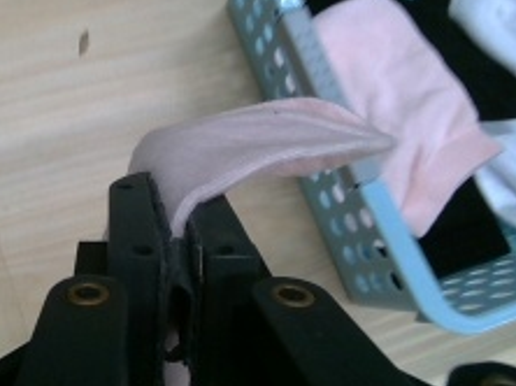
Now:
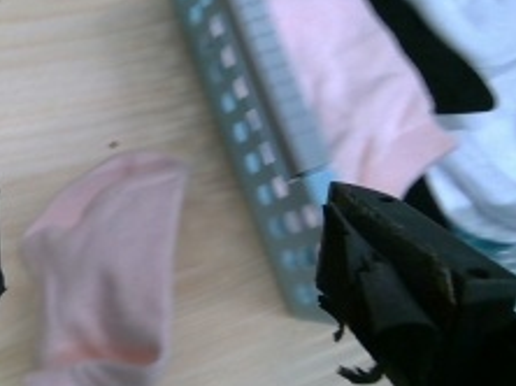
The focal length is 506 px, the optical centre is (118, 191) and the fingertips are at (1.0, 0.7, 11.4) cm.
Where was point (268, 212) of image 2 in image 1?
[329, 214]
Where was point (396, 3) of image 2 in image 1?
[443, 22]
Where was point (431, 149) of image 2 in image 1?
[477, 155]
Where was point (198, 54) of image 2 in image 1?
[263, 78]
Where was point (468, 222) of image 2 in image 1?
out of view
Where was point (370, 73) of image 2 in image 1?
[419, 88]
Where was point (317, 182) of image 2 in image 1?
[370, 191]
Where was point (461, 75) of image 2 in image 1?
[506, 85]
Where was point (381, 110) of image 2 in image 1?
[429, 121]
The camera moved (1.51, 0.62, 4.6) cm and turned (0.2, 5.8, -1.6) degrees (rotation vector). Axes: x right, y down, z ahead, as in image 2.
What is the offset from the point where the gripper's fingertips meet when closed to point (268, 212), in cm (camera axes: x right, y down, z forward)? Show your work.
Match in image 1: (329, 214)
Lens distortion: small
Without the rotation = (329, 214) rotated by (-0.2, -5.8, 1.6) degrees = (270, 220)
Disparity in y = 220 - 212 = 8 px, too small to triangulate
Depth ~ 22.3 cm
Right of the camera = (x - centre x) * depth / focal length = (268 - 118) * 22.3 / 506 = 6.6 cm
Down from the camera = (y - centre y) * depth / focal length = (212 - 191) * 22.3 / 506 = 0.9 cm
Offset = (right, down, depth) - fingertips = (6.6, 0.9, 22.3) - (1.0, 0.7, 11.4) = (5.6, 0.2, 10.9) cm
Between the fingers? no
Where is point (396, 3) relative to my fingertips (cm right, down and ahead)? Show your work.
Match in image 1: (443, 22)
Lens distortion: small
Without the rotation = (443, 22) rotated by (-0.2, -5.8, 1.6) degrees = (379, 41)
Disparity in y = 41 - 3 = 38 px
Pixels from centre = 41 - 191 = -150 px
Depth = (focal length * move down - pixels from centre * move ahead) / disparity = (506 * 0.62 - (-150) * 4.6) / 38 = (313.72 - (-690)) / 38 = 1003.72 / 38 = 26.4 cm
Right of the camera ~ 14.7 cm
Down from the camera ~ -9.8 cm
Offset = (right, down, depth) - fingertips = (14.7, -9.8, 26.4) - (1.0, 0.7, 11.4) = (13.7, -10.5, 15.0) cm
Between the fingers? no
